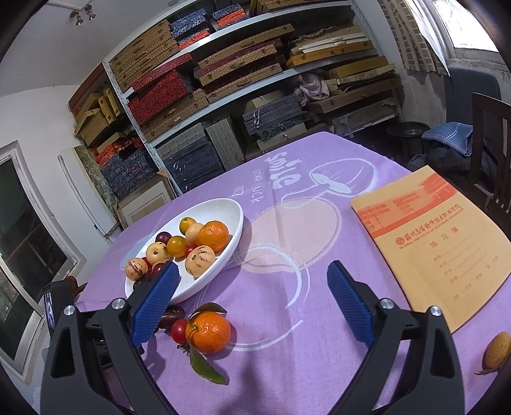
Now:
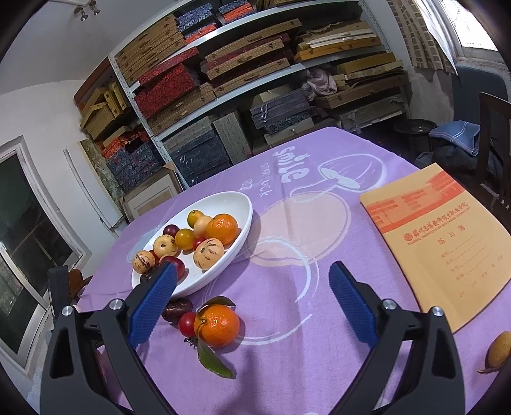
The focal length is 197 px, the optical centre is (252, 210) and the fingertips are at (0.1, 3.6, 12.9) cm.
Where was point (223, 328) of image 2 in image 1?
[214, 335]
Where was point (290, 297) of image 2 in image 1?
[280, 303]
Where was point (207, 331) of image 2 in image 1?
[199, 338]
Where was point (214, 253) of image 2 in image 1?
[205, 260]
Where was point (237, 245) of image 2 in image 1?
[227, 252]
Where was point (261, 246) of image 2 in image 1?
[251, 253]
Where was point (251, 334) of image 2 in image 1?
[243, 340]
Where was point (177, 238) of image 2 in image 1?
[169, 246]
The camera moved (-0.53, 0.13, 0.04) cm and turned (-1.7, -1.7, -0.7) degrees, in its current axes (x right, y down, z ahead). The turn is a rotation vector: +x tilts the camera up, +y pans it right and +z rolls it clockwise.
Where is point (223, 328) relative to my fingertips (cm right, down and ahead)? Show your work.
In image 1: (214, 335)
Lens distortion: too large to triangulate
Estimated depth ≈ 15.5 cm
Right of the camera ≈ -2.7 cm
Down from the camera ≈ 10.8 cm
Offset = (right, down, depth) - fingertips = (-2.7, 10.8, 15.5) - (0.1, 3.6, 12.9) = (-2.8, 7.2, 2.6) cm
Between the fingers? no
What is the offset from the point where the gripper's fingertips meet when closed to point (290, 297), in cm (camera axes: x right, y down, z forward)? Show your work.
In image 1: (280, 303)
Lens distortion: small
Corrected for the turn = (280, 303) rotated by (1.7, 1.7, 0.7) degrees = (284, 297)
Shift in x = 284 - 290 = -6 px, too small to triangulate
Estimated depth ≈ 18.6 cm
Right of the camera ≈ 3.9 cm
Down from the camera ≈ 9.0 cm
Offset = (right, down, depth) - fingertips = (3.9, 9.0, 18.6) - (0.1, 3.6, 12.9) = (3.8, 5.4, 5.7) cm
Between the fingers? no
